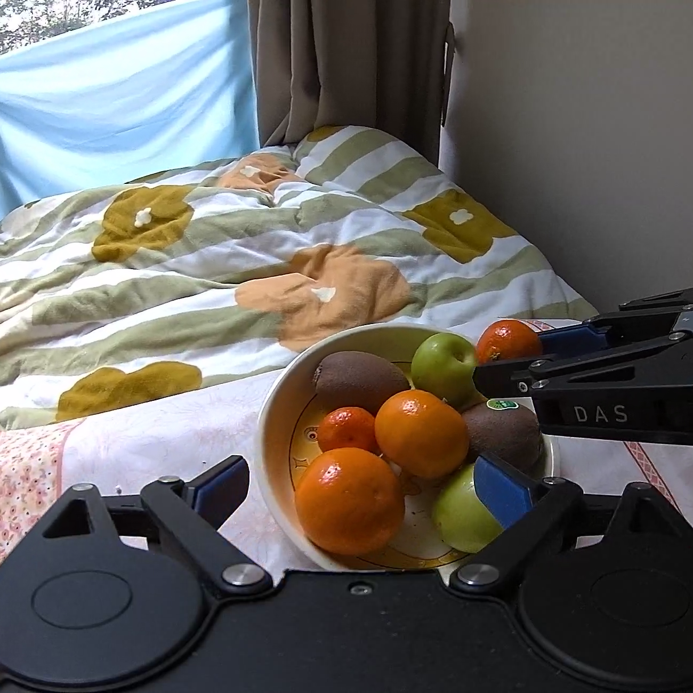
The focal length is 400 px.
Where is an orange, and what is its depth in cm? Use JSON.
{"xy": [351, 508], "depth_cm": 19.5}
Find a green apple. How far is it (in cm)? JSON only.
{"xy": [445, 359], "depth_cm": 26.4}
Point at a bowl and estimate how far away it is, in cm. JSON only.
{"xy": [291, 412], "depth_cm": 27.6}
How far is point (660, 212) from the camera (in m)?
0.59
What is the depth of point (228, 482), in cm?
13.5
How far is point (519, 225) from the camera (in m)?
1.02
